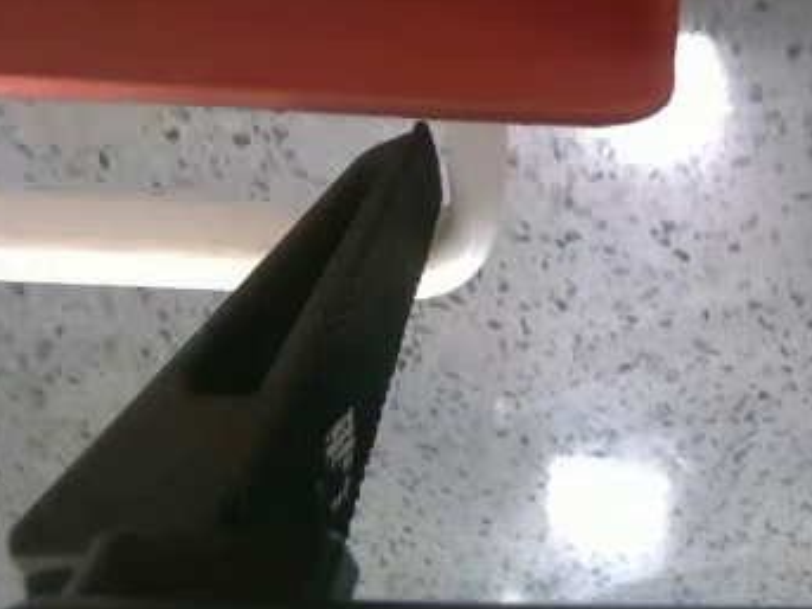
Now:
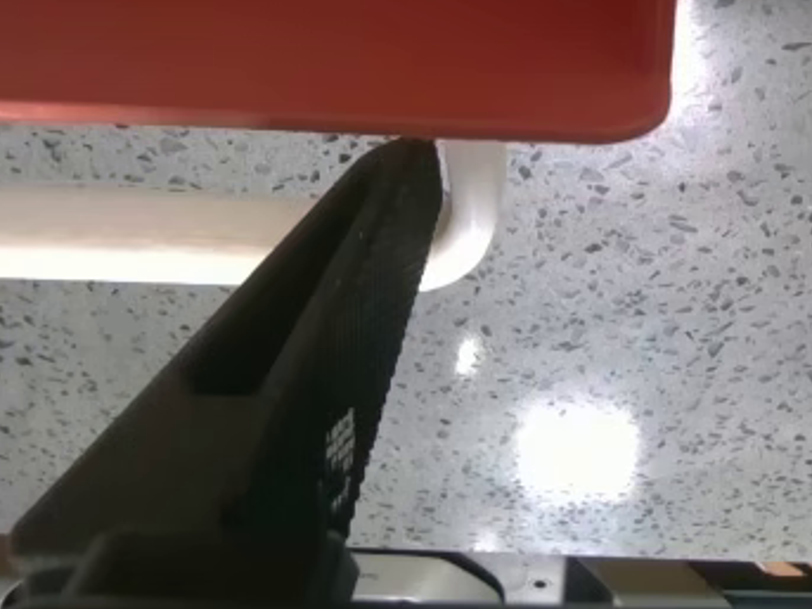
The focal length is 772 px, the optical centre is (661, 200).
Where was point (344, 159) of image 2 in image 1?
hidden
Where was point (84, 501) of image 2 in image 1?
on the gripper
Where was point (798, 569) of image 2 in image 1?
out of view
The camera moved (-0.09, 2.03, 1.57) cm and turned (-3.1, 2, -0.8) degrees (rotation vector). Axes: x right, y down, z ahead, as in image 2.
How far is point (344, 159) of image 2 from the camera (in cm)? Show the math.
In image 1: hidden, so can't triangulate
Depth by eye ≈ 16.0 cm
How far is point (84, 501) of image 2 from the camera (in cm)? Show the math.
In image 1: it moves with the camera, so can't triangulate
Depth by eye ≈ 6.1 cm
